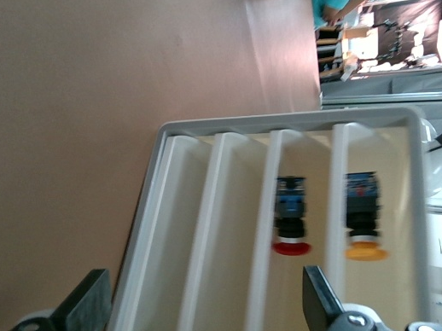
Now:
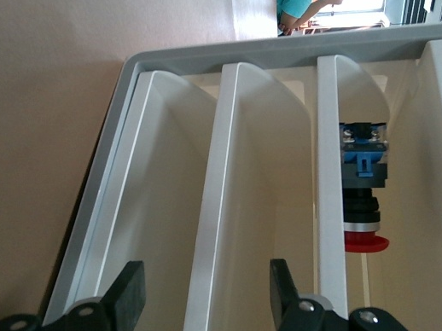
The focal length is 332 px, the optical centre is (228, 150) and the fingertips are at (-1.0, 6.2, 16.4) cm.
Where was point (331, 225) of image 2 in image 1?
[262, 243]
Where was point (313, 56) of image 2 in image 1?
[270, 128]
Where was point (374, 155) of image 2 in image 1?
[297, 198]
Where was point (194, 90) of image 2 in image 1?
[203, 144]
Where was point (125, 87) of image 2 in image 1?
[158, 147]
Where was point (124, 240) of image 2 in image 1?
[160, 239]
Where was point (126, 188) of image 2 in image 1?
[161, 210]
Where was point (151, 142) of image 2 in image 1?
[177, 176]
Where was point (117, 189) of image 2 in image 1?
[154, 213]
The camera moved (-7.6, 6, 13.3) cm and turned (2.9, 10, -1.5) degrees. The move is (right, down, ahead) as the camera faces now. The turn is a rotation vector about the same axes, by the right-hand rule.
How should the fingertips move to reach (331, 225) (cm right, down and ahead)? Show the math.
In image 1: (262, 243)
Lens distortion: small
Without the rotation = (262, 243) rotated by (-2.9, -10, 1.5) degrees = (201, 261)
Parallax in x = 201 - 331 = -130 px
Pixels from centre = 201 - 228 = -27 px
Depth = (focal length * move right - pixels from centre * move ahead) / parallax = (332 * (-7.6) - (-27) * 13.3) / (-130) = (-2523.2 - (-359.1)) / (-130) = -2164.1 / (-130) = 16.6 cm
Right of the camera = (x - centre x) * depth / focal length = (331 - 228) * 16.6 / 332 = 5.2 cm
Down from the camera = (y - centre y) * depth / focal length = (225 - 150) * 16.6 / 332 = 3.8 cm
From the fingertips = (right, down, depth) - fingertips = (5.2, 3.8, 16.6) - (-1.0, 6.2, 16.4) = (6.2, -2.4, 0.2) cm
Between the fingers? no
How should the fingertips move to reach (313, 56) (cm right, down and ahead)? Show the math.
In image 1: (270, 128)
Lens distortion: small
Without the rotation = (270, 128) rotated by (-2.9, -10, 1.5) degrees = (212, 145)
Parallax in x = 212 - 313 = -101 px
Pixels from centre = 212 - 228 = -16 px
Depth = (focal length * move right - pixels from centre * move ahead) / parallax = (332 * (-7.6) - (-16) * 13.3) / (-101) = (-2523.2 - (-212.8)) / (-101) = -2310.4 / (-101) = 22.9 cm
Right of the camera = (x - centre x) * depth / focal length = (313 - 228) * 22.9 / 332 = 5.9 cm
Down from the camera = (y - centre y) * depth / focal length = (56 - 150) * 22.9 / 332 = -6.5 cm
From the fingertips = (right, down, depth) - fingertips = (5.9, -6.5, 22.9) - (-1.0, 6.2, 16.4) = (6.9, -12.7, 6.5) cm
Between the fingers? no
